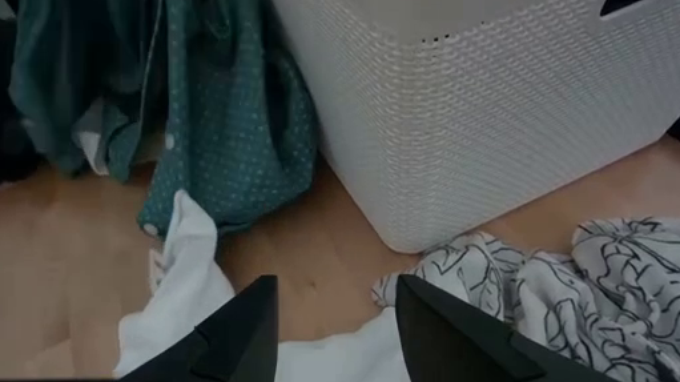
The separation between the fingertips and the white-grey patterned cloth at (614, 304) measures 20.8 cm.
